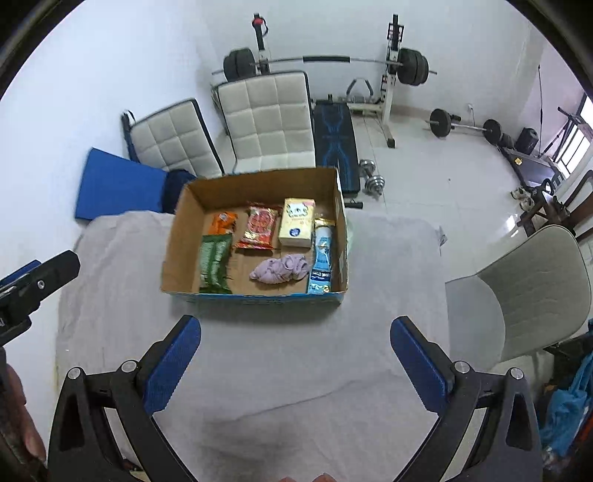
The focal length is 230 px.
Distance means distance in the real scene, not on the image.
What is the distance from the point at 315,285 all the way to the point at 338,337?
10.7 cm

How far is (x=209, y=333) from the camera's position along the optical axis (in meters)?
0.418

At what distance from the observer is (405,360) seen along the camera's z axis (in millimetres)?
91

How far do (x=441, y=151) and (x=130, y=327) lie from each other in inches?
89.11

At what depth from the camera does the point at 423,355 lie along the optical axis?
76mm

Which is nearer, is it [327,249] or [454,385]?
[454,385]

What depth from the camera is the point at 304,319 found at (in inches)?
16.32

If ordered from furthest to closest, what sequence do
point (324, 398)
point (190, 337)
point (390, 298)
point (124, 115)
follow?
1. point (124, 115)
2. point (390, 298)
3. point (324, 398)
4. point (190, 337)

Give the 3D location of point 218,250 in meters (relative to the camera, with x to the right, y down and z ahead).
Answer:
(-0.152, 0.000, 0.433)

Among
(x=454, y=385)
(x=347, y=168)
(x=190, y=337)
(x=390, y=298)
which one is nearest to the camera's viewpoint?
(x=454, y=385)

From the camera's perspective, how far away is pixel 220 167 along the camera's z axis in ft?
3.354

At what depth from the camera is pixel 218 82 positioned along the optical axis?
149.8cm

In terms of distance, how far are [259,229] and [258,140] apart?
69.8cm

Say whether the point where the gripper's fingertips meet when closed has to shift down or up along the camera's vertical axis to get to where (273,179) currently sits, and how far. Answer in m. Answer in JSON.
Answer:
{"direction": "up", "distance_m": 0.183}

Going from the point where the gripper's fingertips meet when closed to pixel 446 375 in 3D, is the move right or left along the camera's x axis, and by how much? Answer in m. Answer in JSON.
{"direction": "right", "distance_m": 0.054}

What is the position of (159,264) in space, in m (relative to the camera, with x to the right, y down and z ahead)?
(-0.338, 0.033, 0.500)

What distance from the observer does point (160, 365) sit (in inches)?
2.76

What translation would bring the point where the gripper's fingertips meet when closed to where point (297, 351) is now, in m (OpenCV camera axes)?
(0.003, 0.147, 0.260)

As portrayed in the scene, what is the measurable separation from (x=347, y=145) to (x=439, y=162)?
2.674ft

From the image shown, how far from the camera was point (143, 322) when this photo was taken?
43.7 cm

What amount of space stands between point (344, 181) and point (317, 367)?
1155mm

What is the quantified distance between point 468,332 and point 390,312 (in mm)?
487

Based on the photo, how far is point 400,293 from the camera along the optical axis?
0.411 metres

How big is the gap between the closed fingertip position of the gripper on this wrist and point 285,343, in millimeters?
301

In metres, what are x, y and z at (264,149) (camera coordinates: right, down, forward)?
(-0.149, -0.488, 1.020)

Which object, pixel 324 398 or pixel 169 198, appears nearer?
pixel 324 398

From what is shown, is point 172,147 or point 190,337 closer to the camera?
point 190,337
